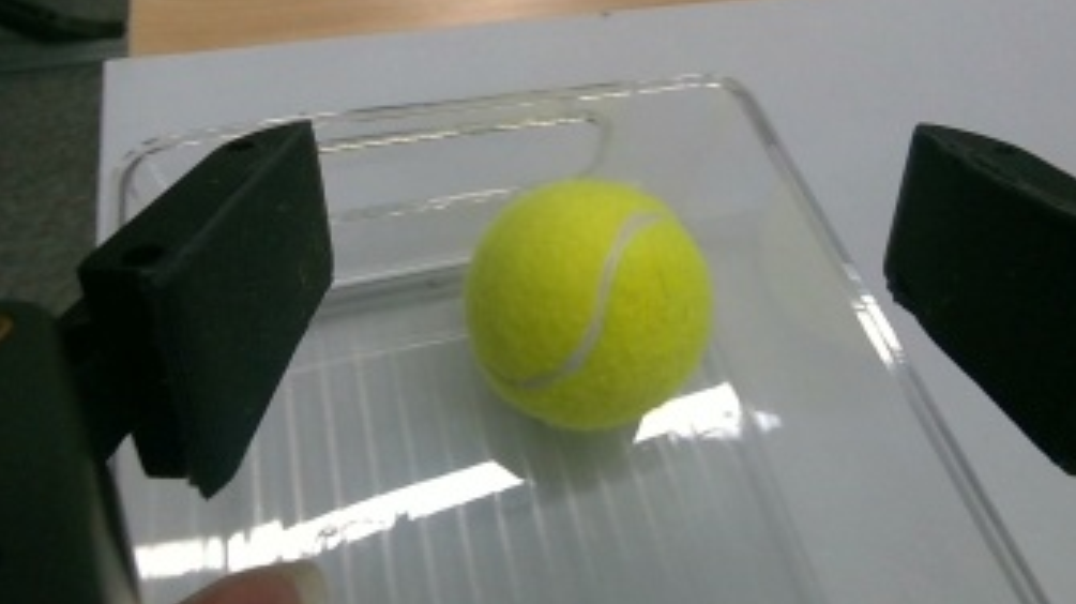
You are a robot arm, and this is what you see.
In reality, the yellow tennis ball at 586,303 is 6.3 centimeters wide.
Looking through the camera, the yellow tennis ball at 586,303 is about 16.7 centimeters away.
